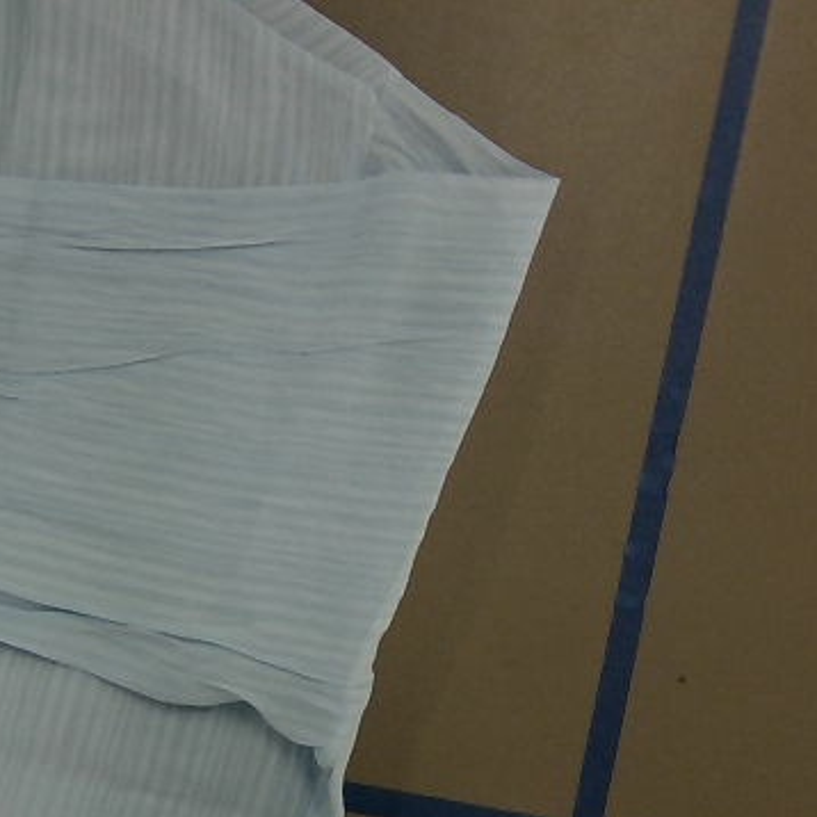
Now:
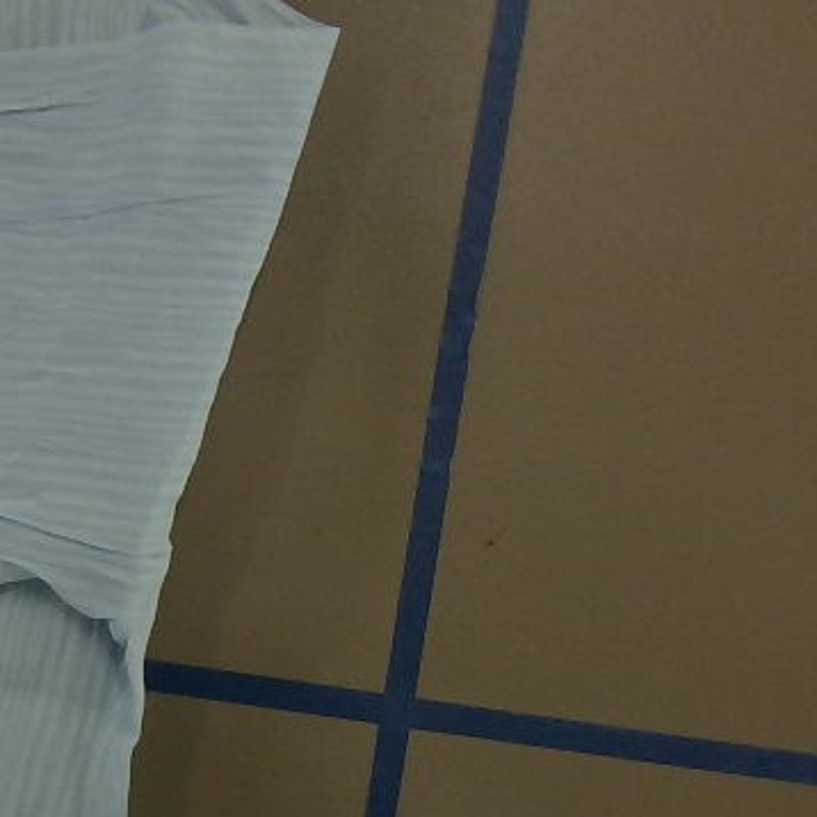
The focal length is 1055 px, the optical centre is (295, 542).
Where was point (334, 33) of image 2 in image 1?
[554, 183]
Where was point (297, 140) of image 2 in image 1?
[515, 287]
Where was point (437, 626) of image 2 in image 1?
[625, 759]
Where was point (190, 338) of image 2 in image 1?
[404, 477]
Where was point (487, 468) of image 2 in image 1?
[680, 607]
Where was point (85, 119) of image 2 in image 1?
[305, 257]
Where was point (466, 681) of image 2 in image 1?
[652, 813]
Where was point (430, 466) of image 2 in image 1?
[625, 603]
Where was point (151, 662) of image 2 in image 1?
[347, 786]
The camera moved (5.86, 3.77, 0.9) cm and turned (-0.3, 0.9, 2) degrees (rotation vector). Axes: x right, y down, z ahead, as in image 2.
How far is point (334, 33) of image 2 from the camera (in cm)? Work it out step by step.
Match in image 1: (554, 183)
Lens distortion: small
Without the rotation = (554, 183) rotated by (0.3, -0.9, -2) degrees = (524, 170)
Disparity in x = 524 - 334 = 190 px
Pixels from centre = 524 - 295 = 229 px
Depth = (focal length * move right - pixels from centre * move ahead) / disparity = (1055 * 5.86 - 229 * 0.9) / 190 = (6182.3 - 206.1) / 190 = 5976.2 / 190 = 31.5 cm
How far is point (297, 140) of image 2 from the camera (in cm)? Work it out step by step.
Match in image 1: (515, 287)
Lens distortion: small
Without the rotation = (515, 287) rotated by (0.3, -0.9, -2) degrees = (489, 275)
Disparity in x = 489 - 297 = 192 px
Pixels from centre = 489 - 295 = 194 px
Depth = (focal length * move right - pixels from centre * move ahead) / disparity = (1055 * 5.86 - 194 * 0.9) / 192 = (6182.3 - 174.6) / 192 = 6007.7 / 192 = 31.3 cm
